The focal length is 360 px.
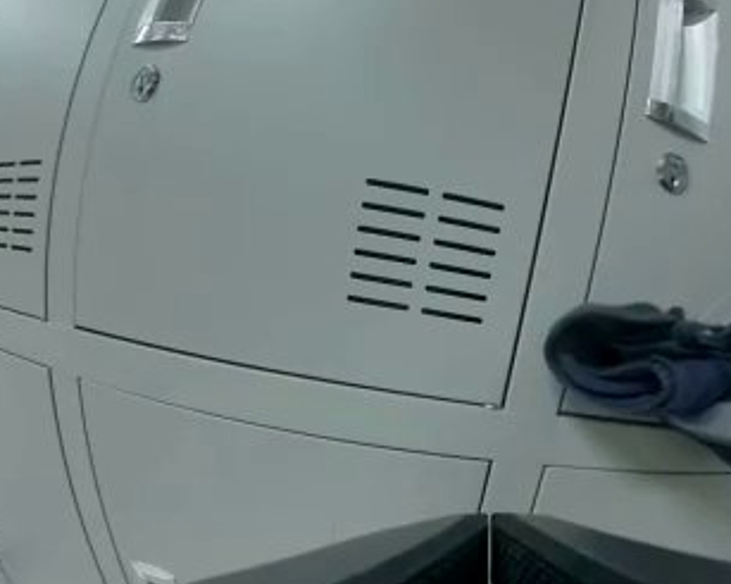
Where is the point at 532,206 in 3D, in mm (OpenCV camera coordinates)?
(76, -43, 155)

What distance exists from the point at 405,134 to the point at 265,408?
0.504ft

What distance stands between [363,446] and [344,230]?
110 mm

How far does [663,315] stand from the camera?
105 millimetres

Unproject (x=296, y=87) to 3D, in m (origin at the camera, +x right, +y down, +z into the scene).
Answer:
(-0.038, -0.100, 0.174)

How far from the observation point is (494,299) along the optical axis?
0.16 m

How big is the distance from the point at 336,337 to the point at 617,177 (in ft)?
0.53

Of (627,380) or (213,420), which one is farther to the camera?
(213,420)

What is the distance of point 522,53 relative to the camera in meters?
0.15

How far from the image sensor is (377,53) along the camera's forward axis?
0.540 ft

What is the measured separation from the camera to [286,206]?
0.586 ft

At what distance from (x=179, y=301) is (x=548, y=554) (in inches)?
7.85

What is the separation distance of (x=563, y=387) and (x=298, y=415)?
139mm

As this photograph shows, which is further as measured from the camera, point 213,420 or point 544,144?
point 213,420

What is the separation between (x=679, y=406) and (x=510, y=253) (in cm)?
10.1

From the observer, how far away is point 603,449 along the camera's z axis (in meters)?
0.15

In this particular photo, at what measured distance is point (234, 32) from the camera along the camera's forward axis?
178 millimetres

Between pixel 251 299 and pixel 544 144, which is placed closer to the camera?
pixel 544 144

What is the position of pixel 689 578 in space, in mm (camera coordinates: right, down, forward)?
(57, 55, 36)

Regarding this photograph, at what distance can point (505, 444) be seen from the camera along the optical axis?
0.17m

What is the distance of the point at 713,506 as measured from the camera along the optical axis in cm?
14.0
